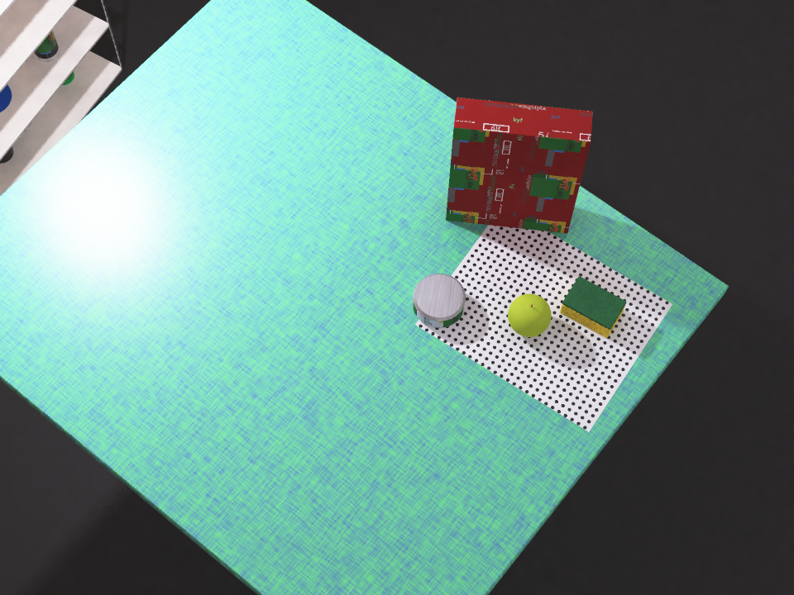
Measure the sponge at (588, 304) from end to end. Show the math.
True size ≈ 8.9 cm
Opposite edges: (568, 293), (617, 320)
Size in the image = sqrt((617 - 568)^2 + (320 - 293)^2) = 56 px
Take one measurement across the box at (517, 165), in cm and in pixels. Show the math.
True size ≈ 20.4 cm
Opposite edges: (451, 158), (582, 172)
Size in the image = sqrt((582 - 451)^2 + (172 - 158)^2) = 132 px
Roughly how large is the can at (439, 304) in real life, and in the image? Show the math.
True size ≈ 8.9 cm
Opposite edges: (439, 273), (439, 327)
Size in the image = 327 - 273 = 54 px
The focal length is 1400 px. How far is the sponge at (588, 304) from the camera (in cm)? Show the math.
Distance = focal length * true size / size in the image = 1400 * 8.9 / 56 = 222.5 cm
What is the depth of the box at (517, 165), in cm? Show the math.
Distance = focal length * true size / size in the image = 1400 * 20.4 / 132 = 216.4 cm
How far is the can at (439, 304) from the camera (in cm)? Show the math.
Distance = focal length * true size / size in the image = 1400 * 8.9 / 54 = 230.7 cm
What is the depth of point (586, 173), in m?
3.339
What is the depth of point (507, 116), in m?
2.087
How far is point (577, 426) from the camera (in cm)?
218.3
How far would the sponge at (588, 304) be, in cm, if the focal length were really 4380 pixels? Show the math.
Distance = focal length * true size / size in the image = 4380 * 8.9 / 56 = 696.1 cm
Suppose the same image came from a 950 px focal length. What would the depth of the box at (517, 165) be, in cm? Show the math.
Distance = focal length * true size / size in the image = 950 * 20.4 / 132 = 146.8 cm
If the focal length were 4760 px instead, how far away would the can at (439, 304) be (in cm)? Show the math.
Distance = focal length * true size / size in the image = 4760 * 8.9 / 54 = 784.5 cm
